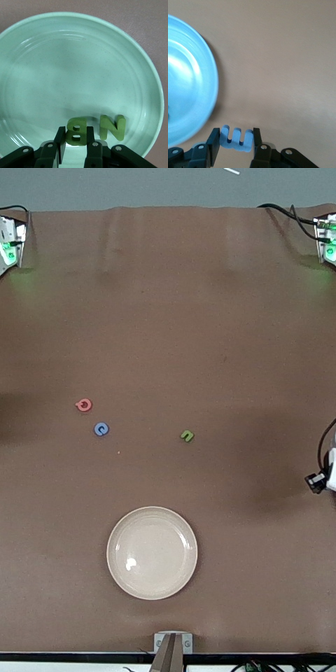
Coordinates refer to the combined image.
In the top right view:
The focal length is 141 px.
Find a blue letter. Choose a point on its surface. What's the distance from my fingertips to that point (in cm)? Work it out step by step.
Where the fingertips would meet: at (235, 141), depth ≈ 16.4 cm
Blue letter: at (236, 136), depth ≈ 15.1 cm
Forward = object depth − fingertip depth = 15.1 − 16.4 = -1.3 cm
Right of the fingertips ≈ 0.1 cm
Down from the fingertips ≈ -1.0 cm
Distance = √(forward² + right² + down²) = √((-1.3)² + 0.1² + (-1.0)²) = 1.6 cm
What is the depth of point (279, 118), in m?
0.23
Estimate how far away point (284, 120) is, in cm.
23.1
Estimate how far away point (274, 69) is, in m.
0.23
